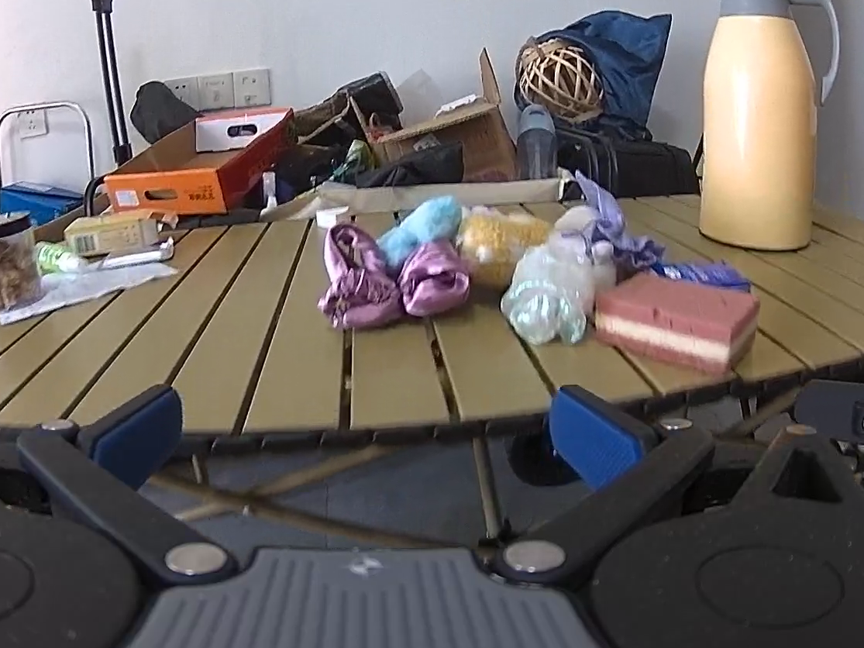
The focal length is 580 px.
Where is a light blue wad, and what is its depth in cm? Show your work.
Position in the image: (419, 225)
Edge pixels: (381, 253), (460, 207)
Apparent span = sqrt((460 - 381)^2 + (253 - 207)^2) = 91 px
Physical span ≈ 7.6 cm
Depth = focal length * physical span / apparent span = 580 * 7.6 / 91 = 48.4 cm
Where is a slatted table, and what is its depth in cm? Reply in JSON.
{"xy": [232, 341], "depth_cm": 42.9}
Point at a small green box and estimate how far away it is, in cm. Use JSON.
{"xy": [111, 232], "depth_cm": 71.7}
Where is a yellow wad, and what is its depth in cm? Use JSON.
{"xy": [499, 238], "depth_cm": 44.0}
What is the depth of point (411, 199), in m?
0.857
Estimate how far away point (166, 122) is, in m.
1.226
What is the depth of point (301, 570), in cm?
5.7
